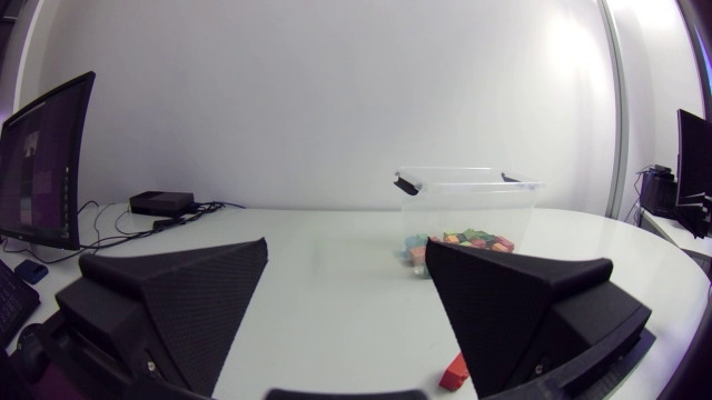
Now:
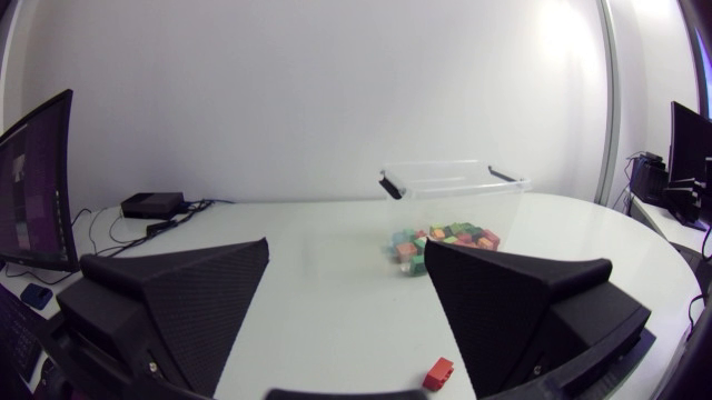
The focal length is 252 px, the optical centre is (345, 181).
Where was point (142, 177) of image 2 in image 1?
[154, 175]
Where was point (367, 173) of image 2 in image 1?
[381, 182]
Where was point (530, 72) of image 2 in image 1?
[541, 86]
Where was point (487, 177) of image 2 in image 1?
[501, 182]
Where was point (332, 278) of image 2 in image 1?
[341, 279]
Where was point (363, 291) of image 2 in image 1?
[374, 292]
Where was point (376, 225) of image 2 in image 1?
[388, 232]
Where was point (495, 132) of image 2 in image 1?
[508, 145]
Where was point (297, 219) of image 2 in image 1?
[308, 224]
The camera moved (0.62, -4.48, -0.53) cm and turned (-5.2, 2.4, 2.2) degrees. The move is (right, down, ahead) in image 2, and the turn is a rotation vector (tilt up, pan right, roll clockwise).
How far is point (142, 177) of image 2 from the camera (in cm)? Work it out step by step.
In image 1: (154, 175)
Lens distortion: too large to triangulate
Depth ≈ 75.3 cm
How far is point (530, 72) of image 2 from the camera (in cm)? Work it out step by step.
In image 1: (541, 86)
Lens distortion: too large to triangulate
Depth ≈ 71.5 cm
